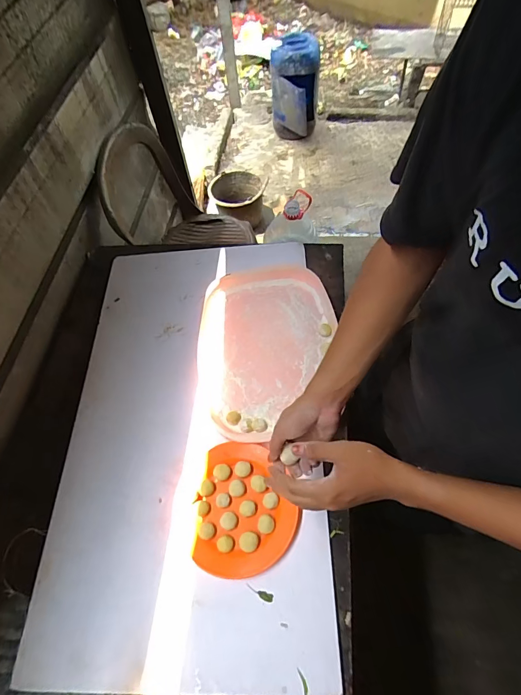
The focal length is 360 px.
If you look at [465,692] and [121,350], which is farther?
[465,692]

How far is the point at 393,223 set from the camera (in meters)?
0.392

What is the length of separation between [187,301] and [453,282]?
2.276ft

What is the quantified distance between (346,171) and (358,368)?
95.45 inches

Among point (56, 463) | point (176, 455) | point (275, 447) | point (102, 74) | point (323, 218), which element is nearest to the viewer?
point (275, 447)

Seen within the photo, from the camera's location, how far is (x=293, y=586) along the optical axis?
60.0 cm

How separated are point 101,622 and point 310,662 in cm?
34.6

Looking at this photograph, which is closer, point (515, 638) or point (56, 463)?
point (56, 463)

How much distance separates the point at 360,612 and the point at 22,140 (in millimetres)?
1621

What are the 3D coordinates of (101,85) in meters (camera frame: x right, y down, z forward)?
(-0.459, -0.757, 1.042)

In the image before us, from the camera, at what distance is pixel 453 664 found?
110.7 cm

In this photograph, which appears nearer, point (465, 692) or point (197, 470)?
point (197, 470)

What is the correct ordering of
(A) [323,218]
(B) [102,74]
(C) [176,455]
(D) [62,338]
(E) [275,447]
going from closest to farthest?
(E) [275,447]
(C) [176,455]
(D) [62,338]
(B) [102,74]
(A) [323,218]

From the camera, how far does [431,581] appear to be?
1214mm

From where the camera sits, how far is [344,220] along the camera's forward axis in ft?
7.222

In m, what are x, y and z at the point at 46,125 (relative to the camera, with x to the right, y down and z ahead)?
(-0.489, -0.506, 0.824)

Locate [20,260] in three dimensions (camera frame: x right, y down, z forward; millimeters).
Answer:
(-527, -190, 792)

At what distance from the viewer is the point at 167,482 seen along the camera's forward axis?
70.7cm

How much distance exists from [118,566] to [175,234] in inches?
48.63

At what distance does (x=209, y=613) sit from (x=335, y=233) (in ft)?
6.359

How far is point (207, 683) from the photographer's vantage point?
0.553 metres

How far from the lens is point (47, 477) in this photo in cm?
79.7

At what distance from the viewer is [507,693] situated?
3.442 feet
